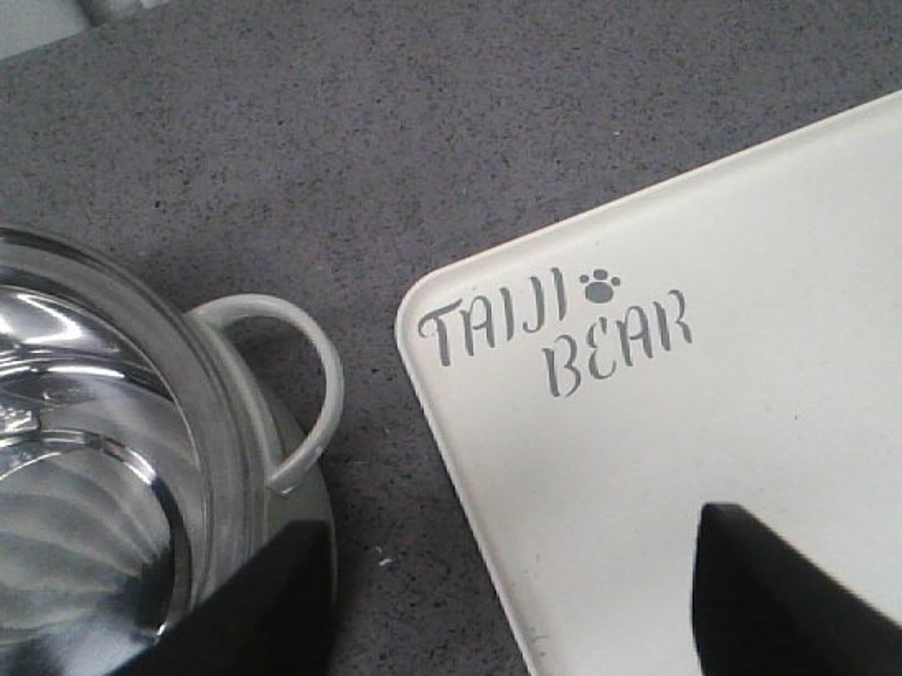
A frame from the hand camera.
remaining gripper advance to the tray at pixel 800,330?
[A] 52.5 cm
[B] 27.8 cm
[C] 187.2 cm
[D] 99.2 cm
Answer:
[B]
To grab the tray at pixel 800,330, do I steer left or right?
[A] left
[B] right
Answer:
[B]
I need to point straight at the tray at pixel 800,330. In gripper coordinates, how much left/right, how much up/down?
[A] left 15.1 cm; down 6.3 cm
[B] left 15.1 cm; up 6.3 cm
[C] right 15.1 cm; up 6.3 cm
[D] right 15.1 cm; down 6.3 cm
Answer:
[D]
